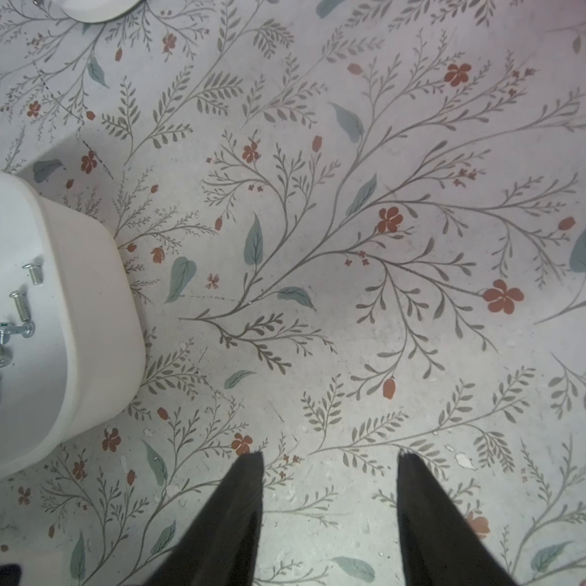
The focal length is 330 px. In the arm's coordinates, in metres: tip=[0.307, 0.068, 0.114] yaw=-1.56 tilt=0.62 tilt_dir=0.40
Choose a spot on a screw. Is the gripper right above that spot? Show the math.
Screw: at (33, 267)
Spot straight below the gripper: (375, 396)
Offset right in the picture: about -0.267 m
Offset up in the picture: about 0.079 m
Picture right, in the arm's axes = (cos(yaw), sin(yaw)) = (cos(-1.56), sin(-1.56)) = (0.011, -1.000)
Picture up, in the arm's axes = (-sin(yaw), cos(yaw)) = (1.000, 0.011)
Move = offset right * picture right + offset up * picture up = -0.267 * (0.011, -1.000) + 0.079 * (1.000, 0.011) = (0.076, 0.268) m
Goal = tip + move = (0.307, 0.068) + (0.076, 0.268) = (0.383, 0.336) m
Distance to move = sqrt(0.076^2 + 0.268^2) = 0.279 m
Lined up (within 0.02 m)? 0.279 >= 0.02, so no
